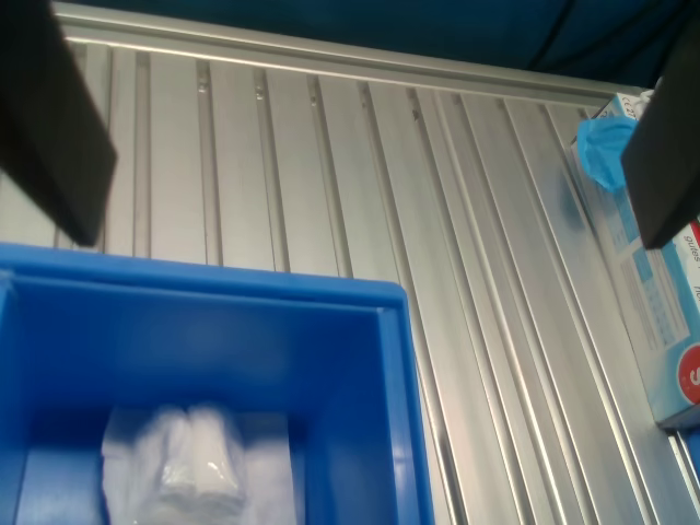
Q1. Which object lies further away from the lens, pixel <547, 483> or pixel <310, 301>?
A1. It's pixel <547, 483>.

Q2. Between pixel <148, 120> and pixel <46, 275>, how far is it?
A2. Approximately 9.0 inches.

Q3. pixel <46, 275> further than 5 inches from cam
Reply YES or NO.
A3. YES.

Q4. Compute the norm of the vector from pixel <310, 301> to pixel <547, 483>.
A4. I get 8.3 inches.

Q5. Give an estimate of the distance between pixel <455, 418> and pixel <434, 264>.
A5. 4.1 inches or so.

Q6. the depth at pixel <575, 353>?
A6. Maybe 17.1 inches.

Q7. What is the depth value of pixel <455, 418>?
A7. Estimated at 15.0 inches.

